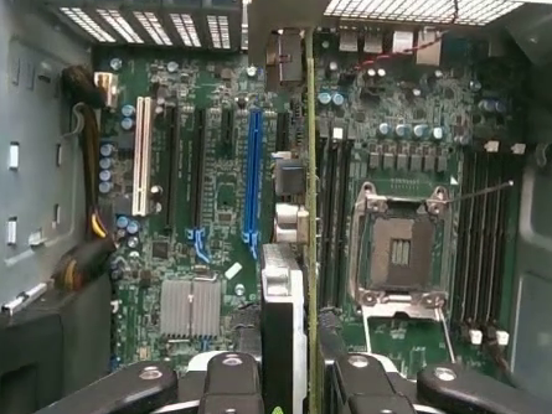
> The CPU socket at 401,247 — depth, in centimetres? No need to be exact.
38
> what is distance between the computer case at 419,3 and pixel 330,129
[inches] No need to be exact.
4
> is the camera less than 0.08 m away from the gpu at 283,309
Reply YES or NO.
NO
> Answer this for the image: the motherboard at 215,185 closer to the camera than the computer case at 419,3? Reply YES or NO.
NO
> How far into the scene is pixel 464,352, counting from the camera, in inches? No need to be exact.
15
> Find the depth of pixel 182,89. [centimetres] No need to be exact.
36
